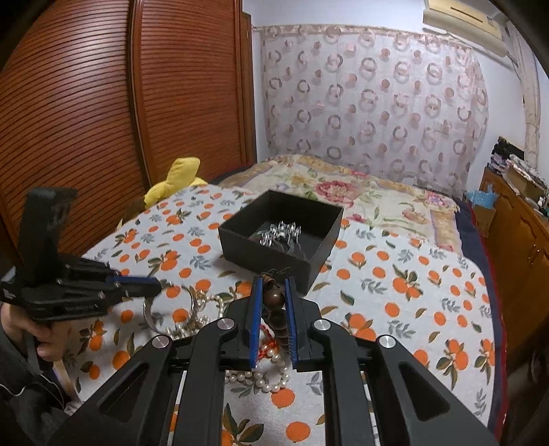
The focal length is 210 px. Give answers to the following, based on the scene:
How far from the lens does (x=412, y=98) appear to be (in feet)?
4.262

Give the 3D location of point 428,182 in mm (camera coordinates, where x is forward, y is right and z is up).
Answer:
(1605, 1509, 481)

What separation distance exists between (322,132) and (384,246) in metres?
1.954

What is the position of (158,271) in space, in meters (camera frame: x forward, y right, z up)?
(0.278, -0.171, -0.059)

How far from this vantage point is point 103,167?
0.621 meters

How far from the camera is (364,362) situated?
0.064 metres

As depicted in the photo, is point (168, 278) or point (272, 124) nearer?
point (168, 278)

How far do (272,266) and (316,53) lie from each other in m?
2.187

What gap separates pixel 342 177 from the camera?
4.143 ft

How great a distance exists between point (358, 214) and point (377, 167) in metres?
1.255

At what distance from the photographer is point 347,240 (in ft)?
1.064

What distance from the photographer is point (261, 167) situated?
1.288 m

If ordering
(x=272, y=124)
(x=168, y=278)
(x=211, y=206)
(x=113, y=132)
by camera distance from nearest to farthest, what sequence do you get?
(x=168, y=278), (x=211, y=206), (x=113, y=132), (x=272, y=124)

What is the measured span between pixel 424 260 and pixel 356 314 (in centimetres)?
16.6

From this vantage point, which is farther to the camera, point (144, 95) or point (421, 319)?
point (144, 95)

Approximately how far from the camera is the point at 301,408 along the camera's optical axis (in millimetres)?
137

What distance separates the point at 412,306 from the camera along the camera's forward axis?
213 millimetres

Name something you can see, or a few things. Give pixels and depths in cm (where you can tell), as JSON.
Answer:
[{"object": "wooden wardrobe", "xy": [103, 102]}, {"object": "floral bedspread", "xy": [343, 184], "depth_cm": 119.4}, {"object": "silver bangle", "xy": [148, 311]}]
